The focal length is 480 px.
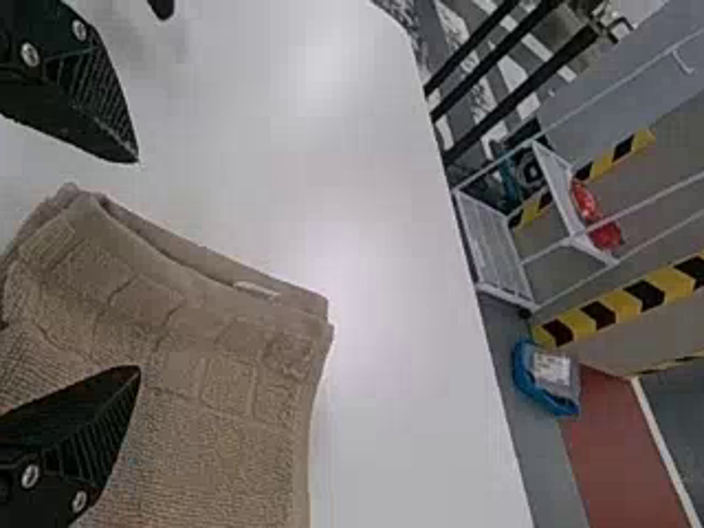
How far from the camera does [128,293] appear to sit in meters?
0.26

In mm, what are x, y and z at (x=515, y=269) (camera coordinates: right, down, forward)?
(793, 26, 2388)

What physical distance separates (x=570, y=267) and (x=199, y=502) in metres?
2.23

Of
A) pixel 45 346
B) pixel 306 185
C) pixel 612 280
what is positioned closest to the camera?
pixel 45 346

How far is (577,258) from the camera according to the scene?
7.180 feet

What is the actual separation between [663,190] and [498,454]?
6.548ft

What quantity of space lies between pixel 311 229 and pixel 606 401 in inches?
98.15

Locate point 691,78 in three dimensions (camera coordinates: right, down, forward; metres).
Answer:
(1.380, -0.759, 2.029)

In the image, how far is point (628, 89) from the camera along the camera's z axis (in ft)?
7.31

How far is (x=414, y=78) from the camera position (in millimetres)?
780

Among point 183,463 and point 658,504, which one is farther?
point 658,504

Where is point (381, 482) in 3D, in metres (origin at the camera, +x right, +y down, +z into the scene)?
(0.019, 0.149, 0.326)

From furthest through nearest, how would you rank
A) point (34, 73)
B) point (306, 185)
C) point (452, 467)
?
point (306, 185) → point (452, 467) → point (34, 73)

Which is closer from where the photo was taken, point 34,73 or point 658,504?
point 34,73

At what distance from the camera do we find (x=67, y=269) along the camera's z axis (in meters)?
0.24

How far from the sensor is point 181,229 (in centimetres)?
33.1

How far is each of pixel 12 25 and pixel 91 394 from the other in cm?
12.0

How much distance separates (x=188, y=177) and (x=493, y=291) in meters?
1.97

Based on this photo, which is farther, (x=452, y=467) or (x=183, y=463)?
(x=452, y=467)

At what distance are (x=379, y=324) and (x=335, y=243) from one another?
0.08 meters

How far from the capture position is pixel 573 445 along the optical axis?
80.39 inches

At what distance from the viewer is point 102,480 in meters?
0.15

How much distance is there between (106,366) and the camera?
249 millimetres
